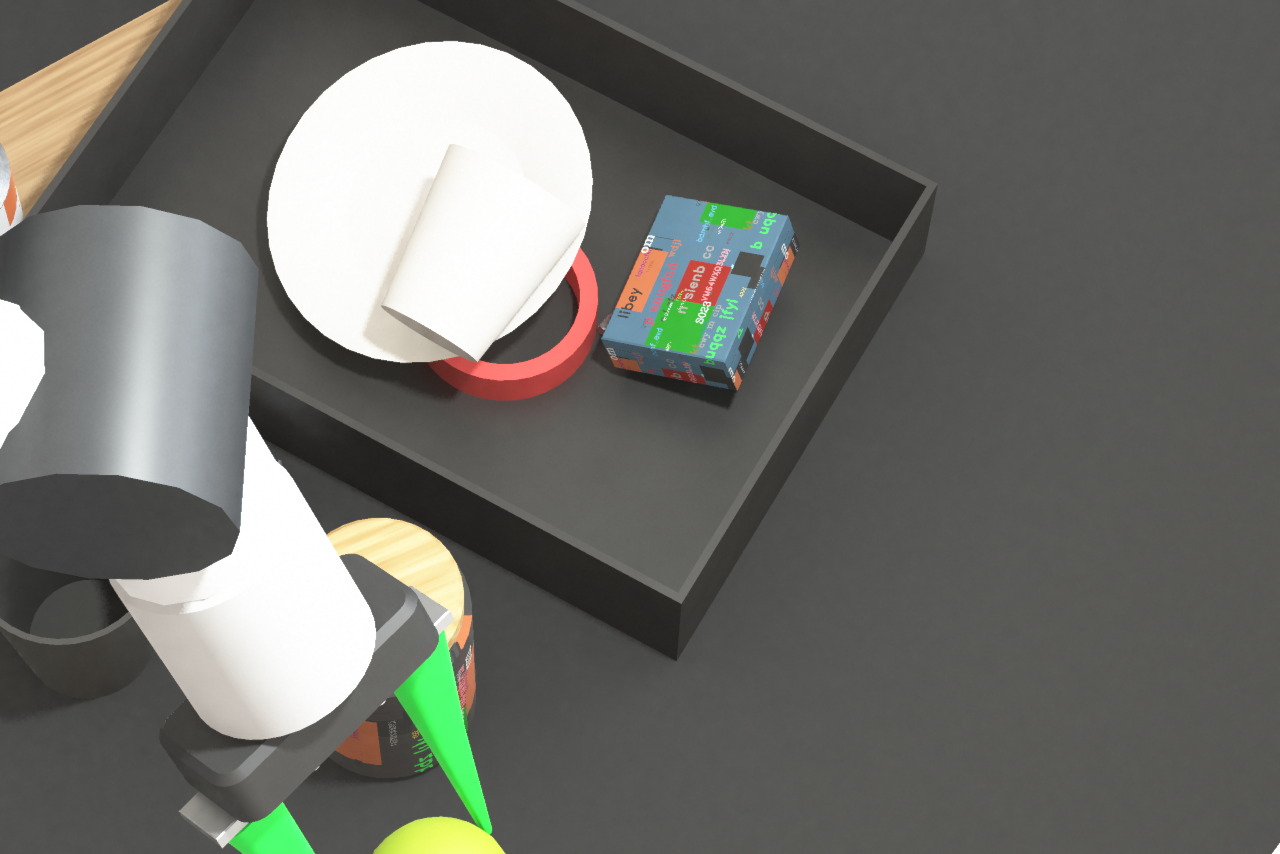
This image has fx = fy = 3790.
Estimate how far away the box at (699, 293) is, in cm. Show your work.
True size: about 9.4 cm
Edge pixels: (664, 376), (736, 207)
Size in pixels = sqrt((736 - 664)^2 + (376 - 207)^2) = 184 px
Depth = focal length * true size / size in pixels = 3790 * 9.4 / 184 = 193.6 cm
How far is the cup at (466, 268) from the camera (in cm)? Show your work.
True size: about 9.1 cm
Edge pixels: (425, 337), (522, 176)
Size in pixels = sqrt((522 - 425)^2 + (337 - 176)^2) = 188 px
Depth = focal length * true size / size in pixels = 3790 * 9.1 / 188 = 183.5 cm
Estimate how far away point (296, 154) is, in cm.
192.7
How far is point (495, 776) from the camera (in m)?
1.831
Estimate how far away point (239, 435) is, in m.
1.241
